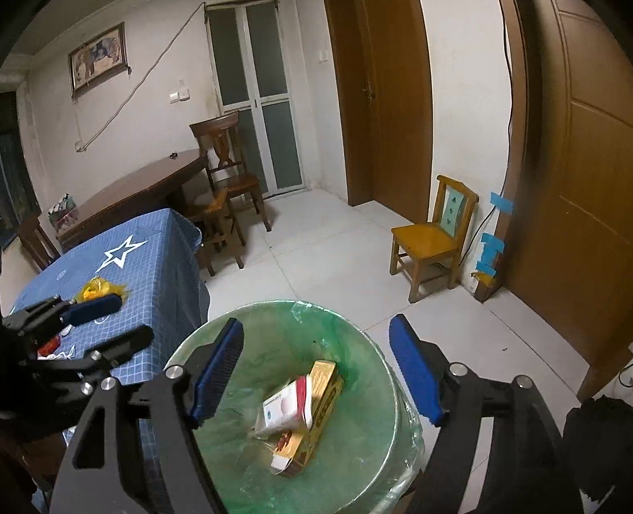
Operator: I want to know how far the point at (476,90) is from the camera. Answer in metres.
Robot: Approx. 0.64 meters.
Operator: From where this photo was taken, how far away is the point at (177,303), in metres?
Robot: Approx. 0.37 meters.
Operator: Identify the one closer to the camera: the point at (281,147) or the point at (334,51).
Robot: The point at (334,51).
Operator: Depth to the point at (207,97), please. Answer in metres.
Robot: Approx. 1.62 meters.
Operator: What distance separates the point at (285,103) from the camera, in metres?
Robot: Approx. 1.95 meters.
Operator: What's the length of the vector from the point at (172,339) to the point at (476,90), in metres?
Robot: Approx. 1.17 meters.
Operator: what's the real distance the point at (207,97) to the point at (285,103)
Answer in metres.
Robot: Approx. 0.71 meters.
